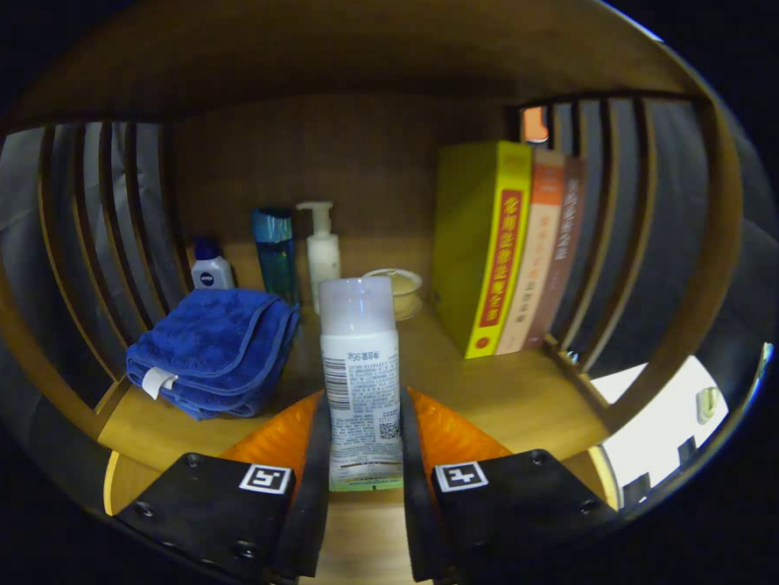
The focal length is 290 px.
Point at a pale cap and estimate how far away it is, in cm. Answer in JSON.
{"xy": [357, 306], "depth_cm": 11.0}
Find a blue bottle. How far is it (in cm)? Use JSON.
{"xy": [274, 252], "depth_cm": 39.9}
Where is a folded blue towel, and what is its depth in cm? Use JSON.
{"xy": [213, 353], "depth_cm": 27.2}
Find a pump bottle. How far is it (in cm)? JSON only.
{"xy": [322, 248], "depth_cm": 42.0}
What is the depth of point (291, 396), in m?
0.31
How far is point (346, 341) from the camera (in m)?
0.11
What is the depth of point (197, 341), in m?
0.29
